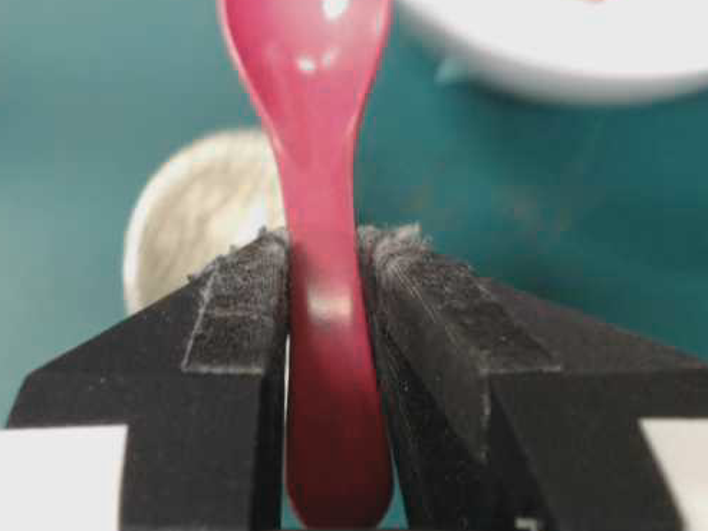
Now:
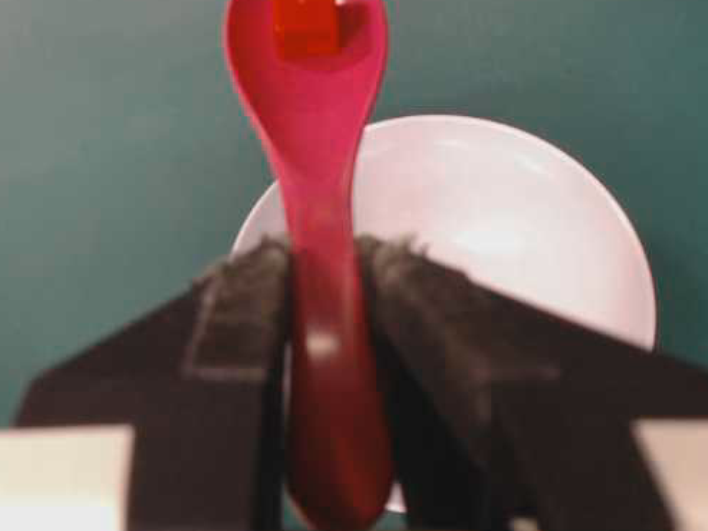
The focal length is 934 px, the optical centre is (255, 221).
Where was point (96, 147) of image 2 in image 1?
out of view
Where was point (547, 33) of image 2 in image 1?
out of view
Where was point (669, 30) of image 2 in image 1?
out of view
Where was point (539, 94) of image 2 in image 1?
out of view
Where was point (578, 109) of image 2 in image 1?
out of view
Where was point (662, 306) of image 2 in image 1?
out of view
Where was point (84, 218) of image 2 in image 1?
out of view
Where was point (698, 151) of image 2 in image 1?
out of view
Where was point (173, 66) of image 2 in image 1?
out of view
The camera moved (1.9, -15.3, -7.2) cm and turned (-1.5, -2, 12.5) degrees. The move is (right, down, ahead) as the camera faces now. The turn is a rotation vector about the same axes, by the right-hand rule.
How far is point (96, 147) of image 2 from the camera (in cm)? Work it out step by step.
Same point in image 1: out of view, so can't triangulate
Estimated depth: about 46.8 cm
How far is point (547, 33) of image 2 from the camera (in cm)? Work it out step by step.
Same point in image 1: out of view, so can't triangulate
Estimated depth: about 44.7 cm
